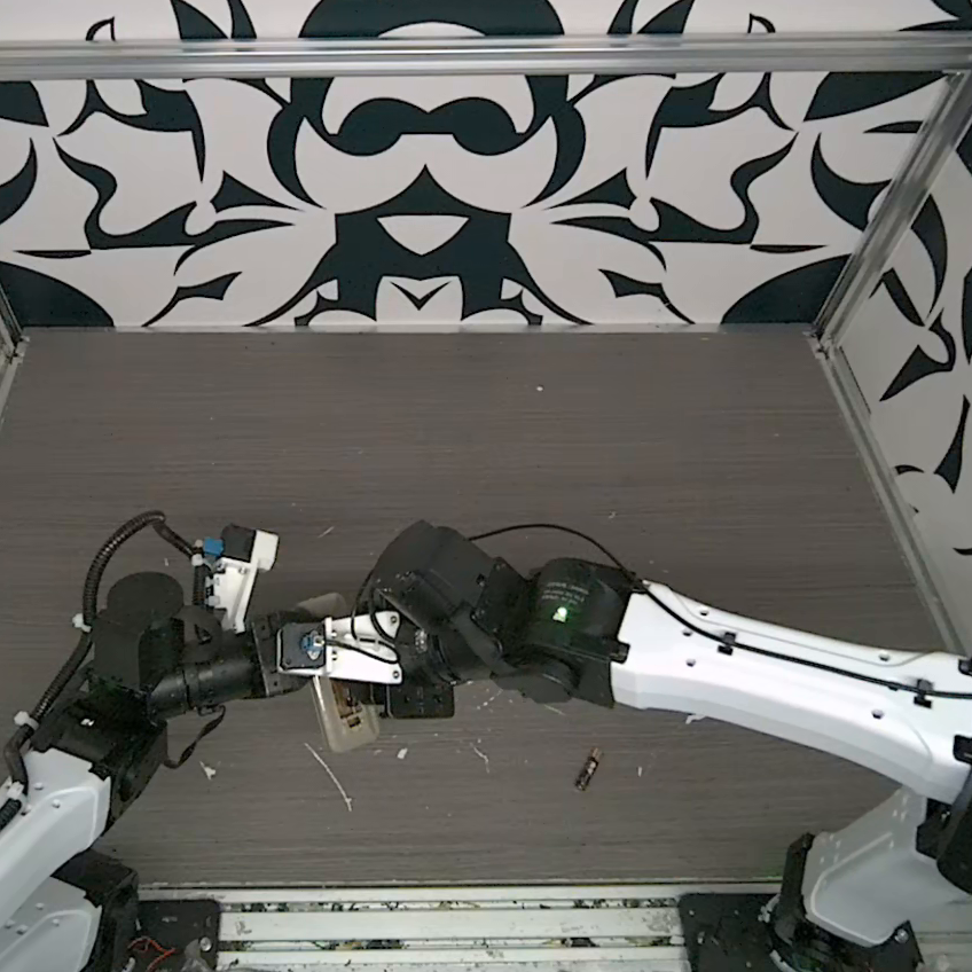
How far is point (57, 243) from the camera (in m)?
1.168
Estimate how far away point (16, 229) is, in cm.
113.2
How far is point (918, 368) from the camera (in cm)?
109.8
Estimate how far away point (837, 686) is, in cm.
45.9
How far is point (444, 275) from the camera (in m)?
1.204
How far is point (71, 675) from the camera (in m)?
0.656
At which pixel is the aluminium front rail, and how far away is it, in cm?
(904, 947), 74.9 cm
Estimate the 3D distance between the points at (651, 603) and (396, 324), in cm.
80.5
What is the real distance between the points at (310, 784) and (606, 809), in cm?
28.7
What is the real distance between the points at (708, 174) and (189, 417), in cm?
74.7
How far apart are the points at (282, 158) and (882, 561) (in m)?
0.856
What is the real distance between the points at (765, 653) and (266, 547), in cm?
41.8
